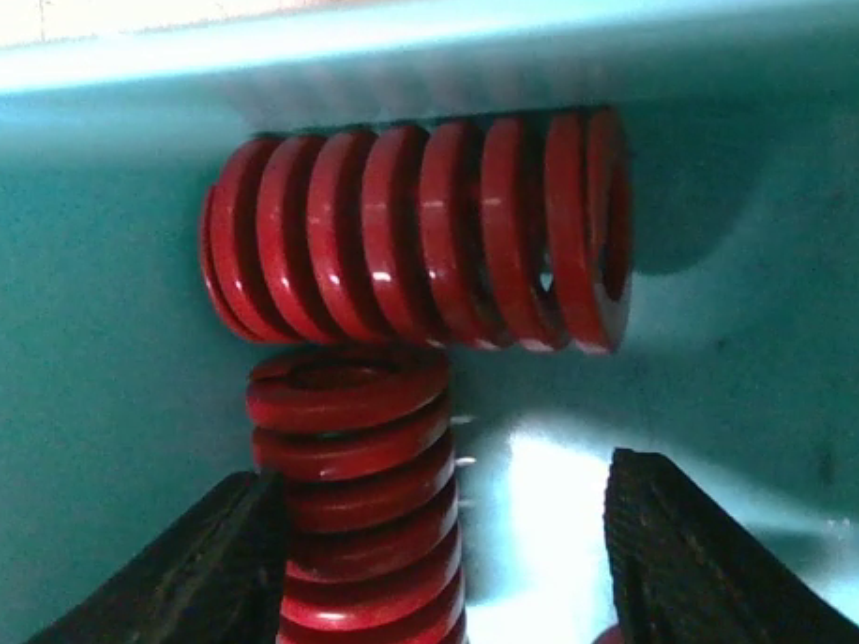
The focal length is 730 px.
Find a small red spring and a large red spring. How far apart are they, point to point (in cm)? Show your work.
Small red spring: pixel (351, 419), depth ≈ 9.7 cm
Large red spring: pixel (452, 235), depth ≈ 8.3 cm
Gap across the image ≈ 2.8 cm
Depth gap = 9.7 − 8.3 = 1.4 cm
Distance = √(gap across the image² + depth gap²) = √(2.8² + 1.4²) = 3.1 cm
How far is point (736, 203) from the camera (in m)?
0.097
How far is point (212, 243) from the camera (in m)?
0.098
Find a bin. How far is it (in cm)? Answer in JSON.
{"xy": [105, 376], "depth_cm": 8.9}
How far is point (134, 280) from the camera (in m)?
0.092
